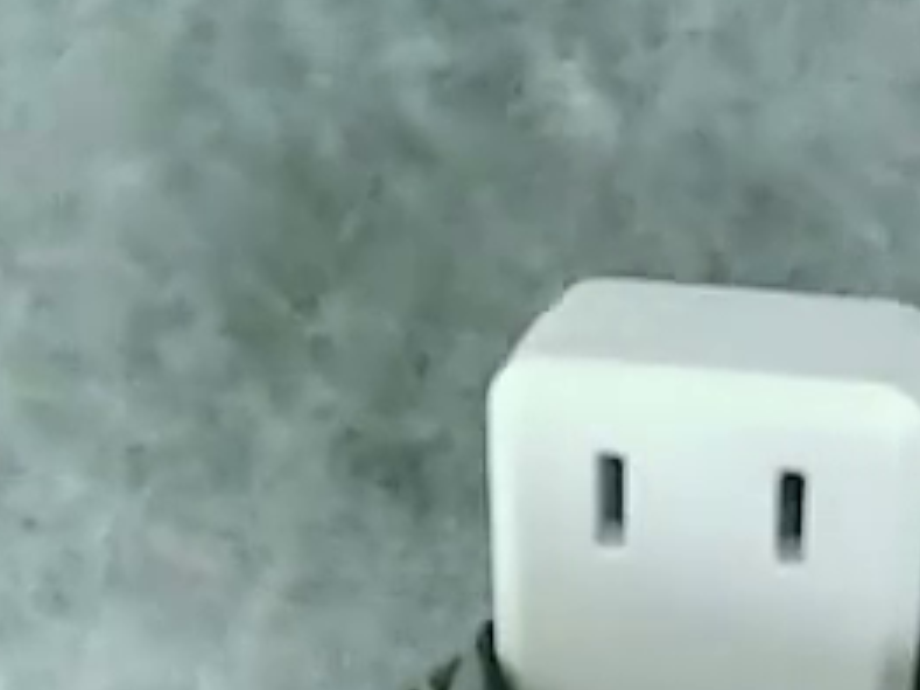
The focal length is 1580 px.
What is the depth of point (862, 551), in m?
0.112
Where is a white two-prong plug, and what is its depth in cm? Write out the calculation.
Pixel: (711, 457)
Opposite edges: (496, 623), (915, 657)
Size in pixels = √((915 - 496)² + (657 - 623)²) = 420 px
Real size ≈ 3.1 cm
Depth = focal length · real size / size in pixels = 1580 · 3.1 / 420 = 11.7 cm
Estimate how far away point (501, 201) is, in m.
0.129
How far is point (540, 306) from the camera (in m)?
0.132
